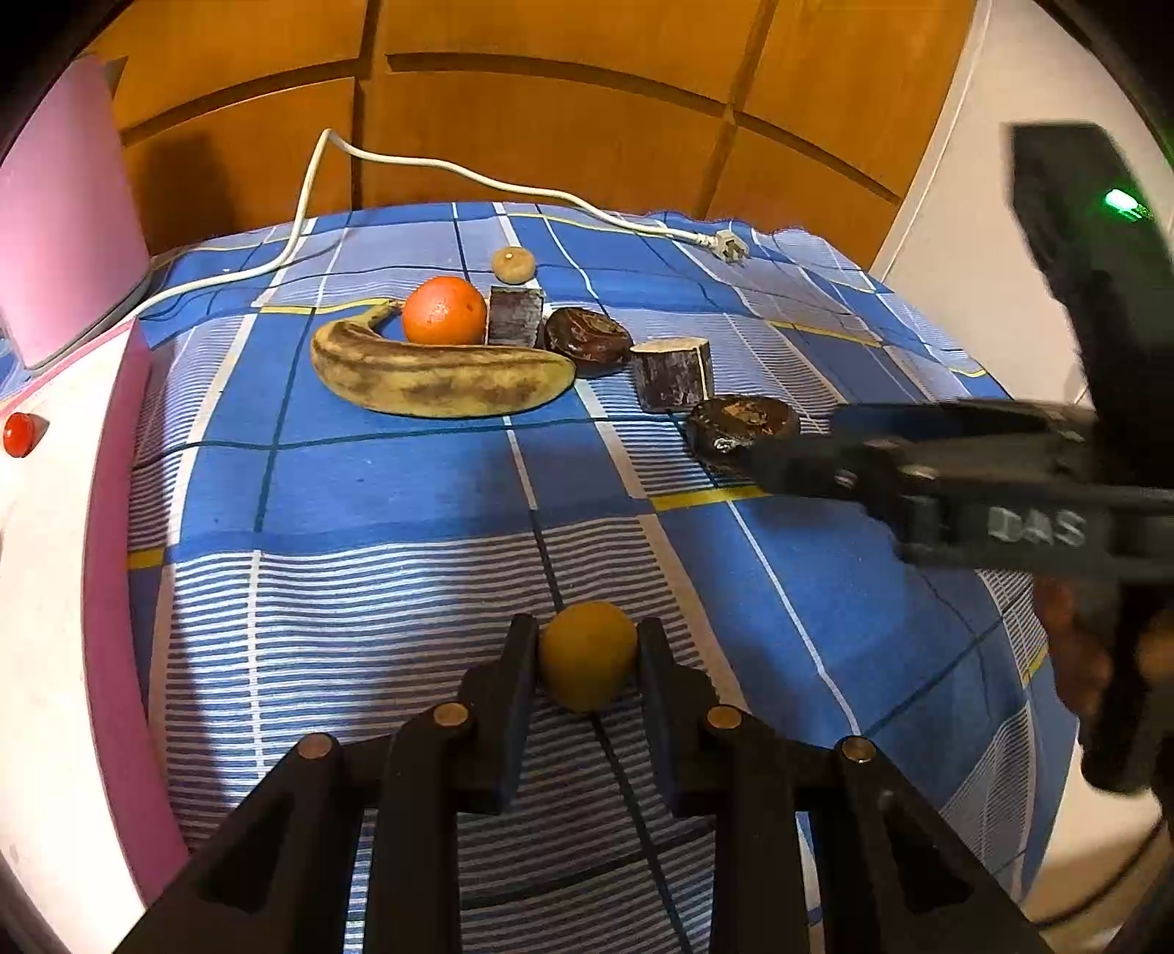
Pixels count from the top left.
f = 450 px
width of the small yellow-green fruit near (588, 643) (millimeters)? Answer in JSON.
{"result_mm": 24}
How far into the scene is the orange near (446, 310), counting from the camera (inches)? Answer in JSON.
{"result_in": 6.9}
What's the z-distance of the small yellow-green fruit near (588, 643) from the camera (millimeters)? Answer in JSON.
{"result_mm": 107}
